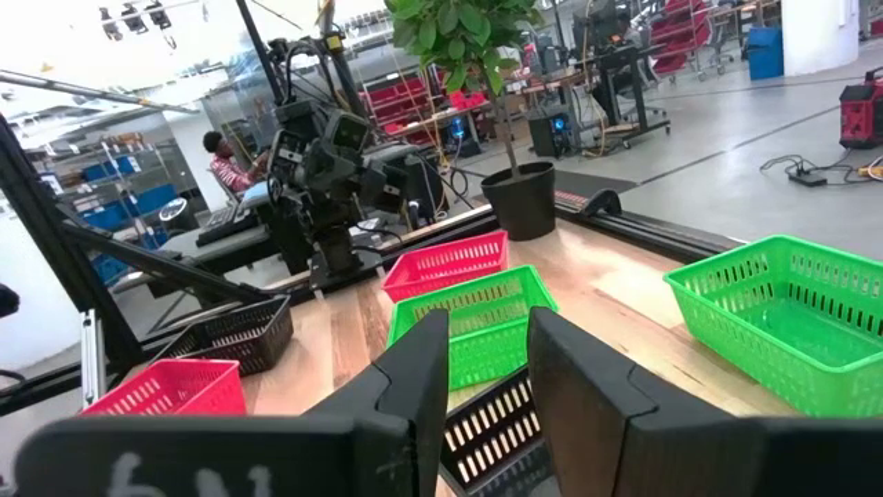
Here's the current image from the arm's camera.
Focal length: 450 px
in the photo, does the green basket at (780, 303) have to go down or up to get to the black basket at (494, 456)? down
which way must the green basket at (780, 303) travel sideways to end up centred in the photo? left
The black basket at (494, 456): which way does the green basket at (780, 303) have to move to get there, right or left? left
